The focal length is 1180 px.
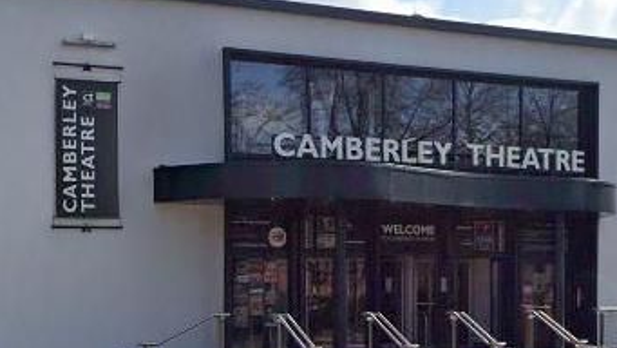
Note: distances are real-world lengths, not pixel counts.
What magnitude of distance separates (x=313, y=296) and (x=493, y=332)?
4.15m

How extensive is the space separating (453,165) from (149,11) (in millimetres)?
6498

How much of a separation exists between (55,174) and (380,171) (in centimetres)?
528

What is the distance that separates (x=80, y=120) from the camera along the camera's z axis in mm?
19464

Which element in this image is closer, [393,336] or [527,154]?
[393,336]

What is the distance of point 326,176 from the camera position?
1877 centimetres

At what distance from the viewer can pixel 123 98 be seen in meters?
19.9

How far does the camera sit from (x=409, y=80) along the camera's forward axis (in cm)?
2241

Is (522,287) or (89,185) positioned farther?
(522,287)

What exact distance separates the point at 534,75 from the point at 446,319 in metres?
5.23

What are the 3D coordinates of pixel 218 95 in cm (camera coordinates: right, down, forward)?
(-157, -137, 2060)

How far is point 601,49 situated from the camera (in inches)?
959

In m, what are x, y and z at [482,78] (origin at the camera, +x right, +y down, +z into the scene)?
(3.41, -1.86, 23.04)

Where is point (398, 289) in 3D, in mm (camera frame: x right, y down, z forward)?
(1714, 2170, 22398)

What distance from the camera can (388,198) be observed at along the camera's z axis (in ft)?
63.2

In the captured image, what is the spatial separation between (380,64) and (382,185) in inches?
141

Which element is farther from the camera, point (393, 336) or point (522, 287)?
point (522, 287)

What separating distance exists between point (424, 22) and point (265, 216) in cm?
483

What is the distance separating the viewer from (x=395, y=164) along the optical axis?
71.9 feet

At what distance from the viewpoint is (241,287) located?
20.9 meters

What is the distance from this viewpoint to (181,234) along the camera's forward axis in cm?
2024
